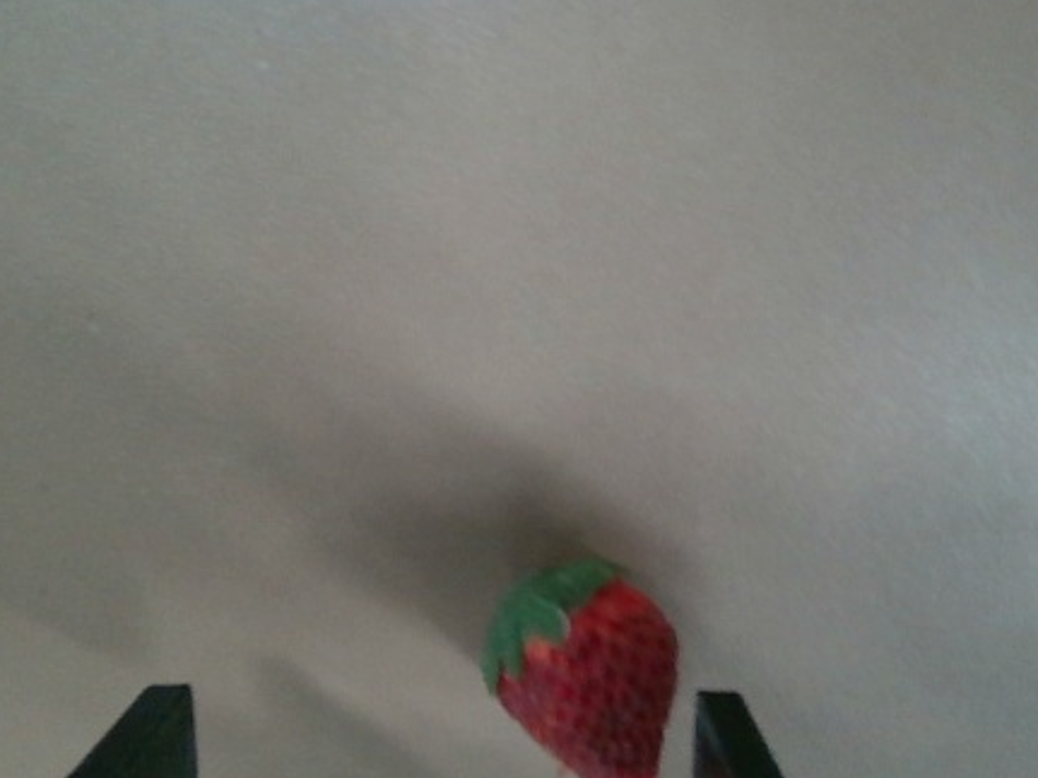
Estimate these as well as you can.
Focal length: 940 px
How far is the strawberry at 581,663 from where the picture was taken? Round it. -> Approximately 15 cm.
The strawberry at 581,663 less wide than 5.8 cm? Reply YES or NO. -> YES.
